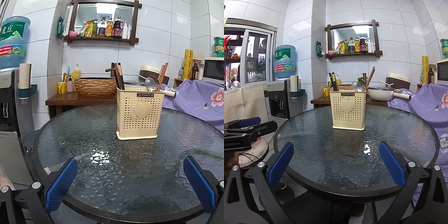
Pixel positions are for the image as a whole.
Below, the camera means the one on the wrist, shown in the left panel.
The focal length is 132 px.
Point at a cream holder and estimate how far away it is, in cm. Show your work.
Location: (139, 113)
Edge pixels: (117, 113), (160, 114)
Size in pixels = sqrt((160 - 117)^2 + (114 - 113)^2) = 43 px
True size ≈ 13.8 cm
Depth = focal length * true size / size in pixels = 132 * 13.8 / 43 = 42.4 cm
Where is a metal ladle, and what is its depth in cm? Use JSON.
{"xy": [148, 82], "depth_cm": 41.2}
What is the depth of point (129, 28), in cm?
117.0
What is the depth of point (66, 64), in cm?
117.8
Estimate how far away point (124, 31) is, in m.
1.117
